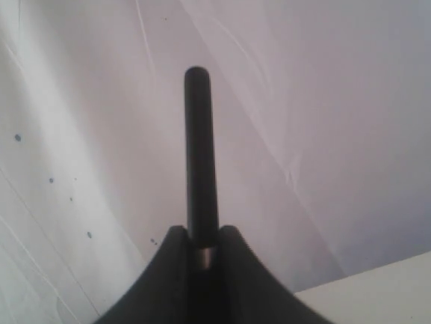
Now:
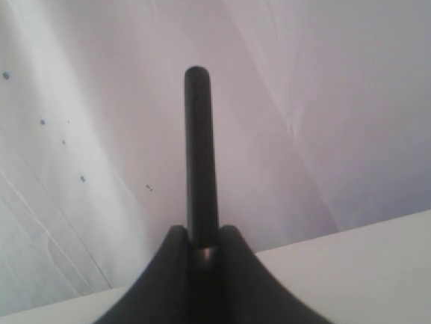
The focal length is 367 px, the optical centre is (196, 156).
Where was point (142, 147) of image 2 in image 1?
[145, 200]
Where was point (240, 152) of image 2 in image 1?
[240, 201]
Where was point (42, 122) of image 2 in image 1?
[51, 180]
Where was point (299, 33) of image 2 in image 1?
[287, 87]
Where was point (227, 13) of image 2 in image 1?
[219, 72]
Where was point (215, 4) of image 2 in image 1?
[207, 65]
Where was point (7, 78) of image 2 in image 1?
[18, 140]
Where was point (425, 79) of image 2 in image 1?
[412, 124]
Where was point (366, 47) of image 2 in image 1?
[351, 97]
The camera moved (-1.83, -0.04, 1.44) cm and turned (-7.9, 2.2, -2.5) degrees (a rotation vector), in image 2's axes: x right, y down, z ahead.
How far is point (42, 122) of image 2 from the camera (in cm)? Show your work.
Same point in image 1: (51, 180)
Lens distortion: small
Corrected for the turn = (51, 180) rotated by (7.9, -2.2, 2.5) degrees = (34, 123)
Parallax in x = 34 - 42 = -8 px, too small to triangulate
Estimated depth: about 55.8 cm
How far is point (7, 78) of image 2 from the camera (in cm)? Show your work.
Same point in image 1: (18, 140)
Lens distortion: small
Corrected for the turn = (18, 140) rotated by (7.9, -2.2, 2.5) degrees = (-1, 79)
Parallax in x = -1 - 7 = -8 px, too small to triangulate
Estimated depth: about 53.9 cm
